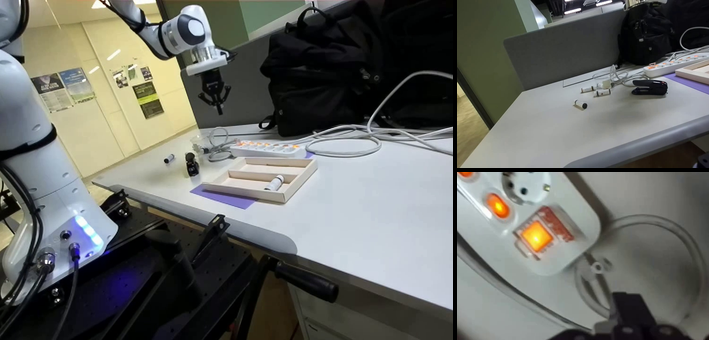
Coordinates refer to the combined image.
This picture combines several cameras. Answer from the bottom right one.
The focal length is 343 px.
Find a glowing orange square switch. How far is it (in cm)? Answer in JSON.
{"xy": [536, 236], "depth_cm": 28.8}
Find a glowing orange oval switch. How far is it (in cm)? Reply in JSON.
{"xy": [497, 206], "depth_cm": 28.0}
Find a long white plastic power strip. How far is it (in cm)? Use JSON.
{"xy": [487, 178], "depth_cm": 27.5}
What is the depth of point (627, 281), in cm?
34.6
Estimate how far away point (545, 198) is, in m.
0.278
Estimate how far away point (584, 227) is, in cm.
28.5
